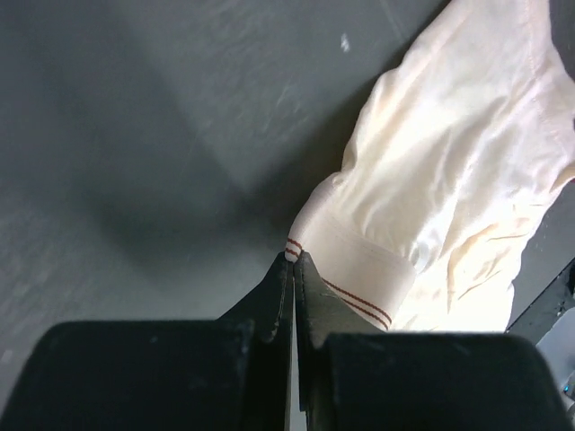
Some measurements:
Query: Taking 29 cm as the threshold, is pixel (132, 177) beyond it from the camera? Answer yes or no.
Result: No
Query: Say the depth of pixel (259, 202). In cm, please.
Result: 14.9 cm
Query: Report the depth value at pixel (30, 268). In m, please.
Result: 0.111 m
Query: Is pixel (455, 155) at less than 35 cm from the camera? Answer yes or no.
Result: Yes
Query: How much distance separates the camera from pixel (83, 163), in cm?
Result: 10.7 cm
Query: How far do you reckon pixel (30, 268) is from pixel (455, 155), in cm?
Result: 20.4 cm
